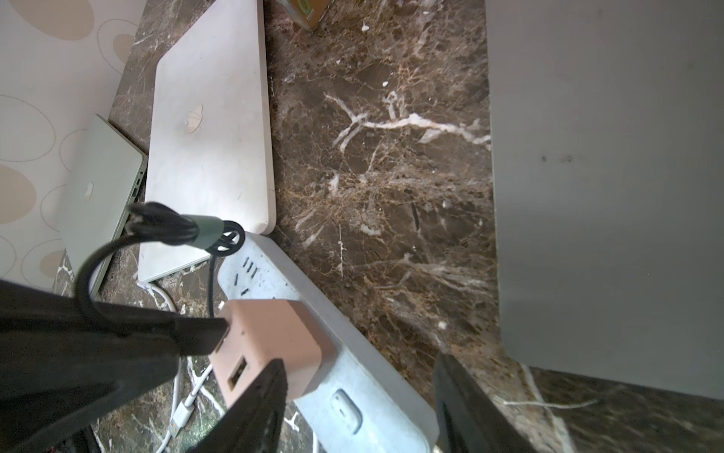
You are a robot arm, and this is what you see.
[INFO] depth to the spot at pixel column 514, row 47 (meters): 0.132
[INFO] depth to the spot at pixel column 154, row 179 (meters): 0.310
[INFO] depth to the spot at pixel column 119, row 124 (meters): 0.449
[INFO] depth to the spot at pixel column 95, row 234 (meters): 0.378
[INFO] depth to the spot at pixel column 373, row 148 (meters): 0.180
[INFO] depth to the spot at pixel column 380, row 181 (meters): 0.172
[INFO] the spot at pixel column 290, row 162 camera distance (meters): 0.218
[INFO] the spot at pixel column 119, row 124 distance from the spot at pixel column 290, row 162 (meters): 0.450
